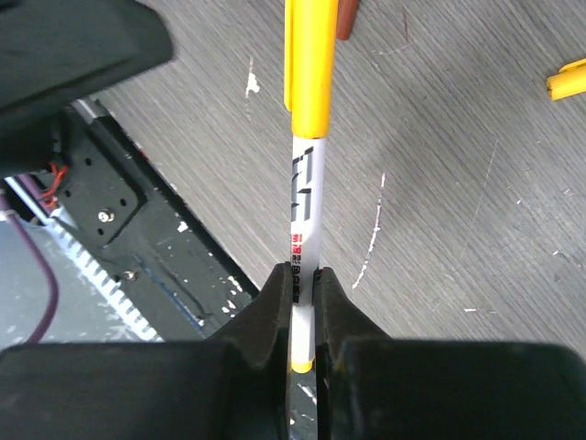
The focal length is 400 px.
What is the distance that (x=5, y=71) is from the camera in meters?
0.092

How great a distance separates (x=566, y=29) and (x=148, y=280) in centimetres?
31.9

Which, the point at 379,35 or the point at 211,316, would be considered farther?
the point at 211,316

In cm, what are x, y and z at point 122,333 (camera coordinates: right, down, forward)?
(-15.5, 10.3, 36.6)

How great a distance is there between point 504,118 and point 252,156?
0.485ft

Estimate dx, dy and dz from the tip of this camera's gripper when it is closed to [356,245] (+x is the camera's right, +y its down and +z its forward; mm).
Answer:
(37, -4, 102)

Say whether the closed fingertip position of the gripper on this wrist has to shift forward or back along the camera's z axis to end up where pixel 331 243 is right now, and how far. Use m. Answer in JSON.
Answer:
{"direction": "forward", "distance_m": 0.108}

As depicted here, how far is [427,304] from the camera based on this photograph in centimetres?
24.5

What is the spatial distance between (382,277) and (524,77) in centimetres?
13.5

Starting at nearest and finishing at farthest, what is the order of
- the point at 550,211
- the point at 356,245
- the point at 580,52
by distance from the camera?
1. the point at 580,52
2. the point at 550,211
3. the point at 356,245

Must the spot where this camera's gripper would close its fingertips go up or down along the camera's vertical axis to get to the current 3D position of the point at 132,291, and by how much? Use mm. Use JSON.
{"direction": "down", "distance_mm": 41}

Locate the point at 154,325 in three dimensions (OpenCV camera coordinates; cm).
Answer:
(-12.0, 9.2, 34.6)

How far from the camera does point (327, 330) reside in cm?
8.3

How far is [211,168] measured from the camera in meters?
0.275

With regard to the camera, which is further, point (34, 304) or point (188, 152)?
point (34, 304)

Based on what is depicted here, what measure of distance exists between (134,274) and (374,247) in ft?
0.669

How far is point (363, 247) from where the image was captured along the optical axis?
24.9 centimetres

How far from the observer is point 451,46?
0.195 meters

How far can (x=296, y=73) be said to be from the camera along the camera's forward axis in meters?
0.108

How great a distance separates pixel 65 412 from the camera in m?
0.031

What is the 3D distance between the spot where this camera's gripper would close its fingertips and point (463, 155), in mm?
119

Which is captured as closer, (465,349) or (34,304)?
(465,349)

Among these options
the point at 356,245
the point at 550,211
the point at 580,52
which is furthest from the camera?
the point at 356,245

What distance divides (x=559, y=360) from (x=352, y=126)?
0.207 metres

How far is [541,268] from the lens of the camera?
21.1 centimetres

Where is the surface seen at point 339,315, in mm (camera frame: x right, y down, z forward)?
(11, 22, 92)

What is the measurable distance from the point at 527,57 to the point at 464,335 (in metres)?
0.160
